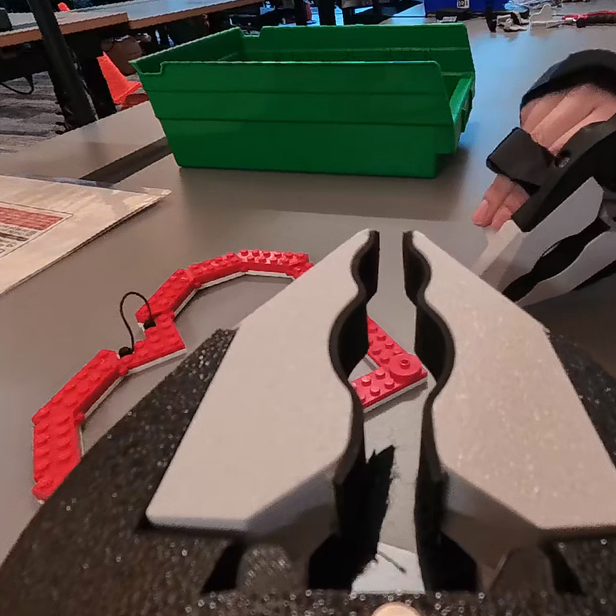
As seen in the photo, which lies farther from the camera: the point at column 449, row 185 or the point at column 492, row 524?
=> the point at column 449, row 185
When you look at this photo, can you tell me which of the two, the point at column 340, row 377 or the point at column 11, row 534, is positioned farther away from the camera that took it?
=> the point at column 11, row 534
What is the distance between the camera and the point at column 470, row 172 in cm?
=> roughly 44.8 cm
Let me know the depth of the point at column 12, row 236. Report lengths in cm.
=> roughly 44.2 cm
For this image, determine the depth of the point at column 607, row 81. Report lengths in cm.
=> roughly 23.5 cm
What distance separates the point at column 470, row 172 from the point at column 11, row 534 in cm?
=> roughly 40.9 cm
